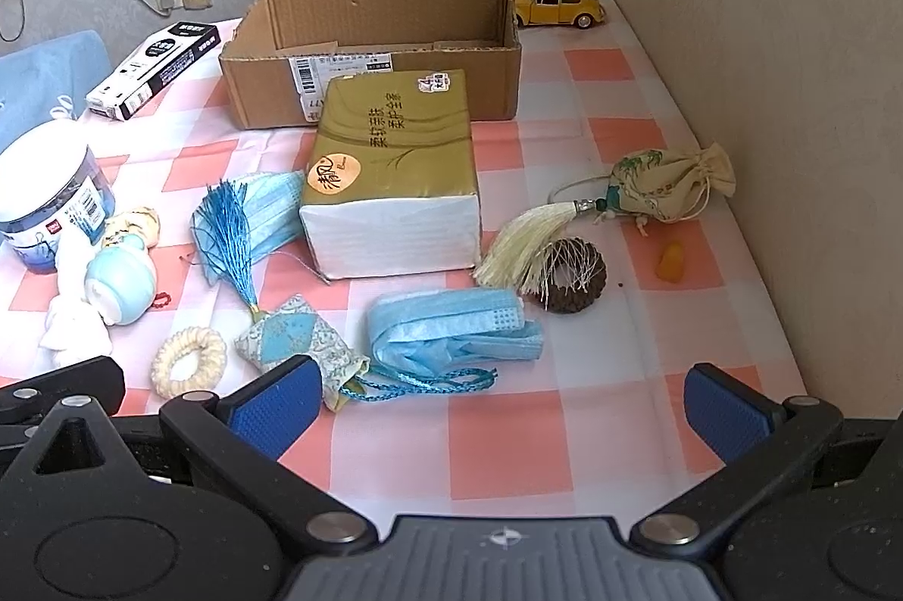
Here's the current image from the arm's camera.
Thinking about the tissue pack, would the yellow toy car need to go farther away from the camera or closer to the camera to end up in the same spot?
closer
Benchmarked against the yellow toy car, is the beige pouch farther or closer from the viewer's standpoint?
closer
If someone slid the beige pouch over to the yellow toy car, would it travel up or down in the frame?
up
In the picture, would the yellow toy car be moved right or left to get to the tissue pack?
left
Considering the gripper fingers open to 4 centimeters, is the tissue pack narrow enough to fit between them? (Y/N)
N
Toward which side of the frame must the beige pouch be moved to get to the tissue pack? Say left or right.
left
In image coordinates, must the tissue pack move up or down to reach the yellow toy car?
up
